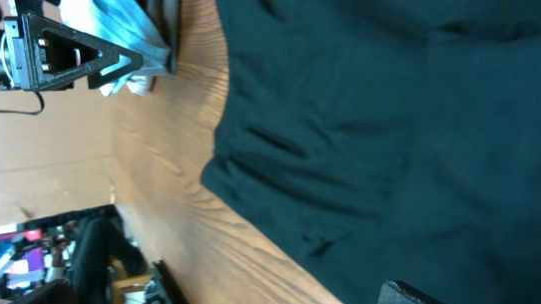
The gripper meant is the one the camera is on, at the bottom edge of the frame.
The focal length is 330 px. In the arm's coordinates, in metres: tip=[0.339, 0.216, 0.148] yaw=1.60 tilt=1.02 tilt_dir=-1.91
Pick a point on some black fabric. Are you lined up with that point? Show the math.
Black fabric: pixel (379, 163)
Where the gripper would land if lowered straight down: (447, 228)
Offset right in the image ≈ -0.044 m
Offset up in the image ≈ 0.031 m
Image right, in the arm's axes = (cos(yaw), sin(yaw)) = (cos(1.60), sin(1.60)) = (-0.029, 1.000)
Image up, in the arm's axes = (-sin(yaw), cos(yaw)) = (-1.000, -0.029)
Move = offset right × image right + offset up × image up = -0.044 × (-0.029, 1.000) + 0.031 × (-1.000, -0.029) = (-0.030, -0.045) m
New position = tip + move = (0.339, 0.216) + (-0.030, -0.045) = (0.309, 0.171) m
Length of the move = √((-0.030)² + (-0.045)²) = 0.054 m
Lined up (within 0.02 m)? 0.054 ≥ 0.02, so no
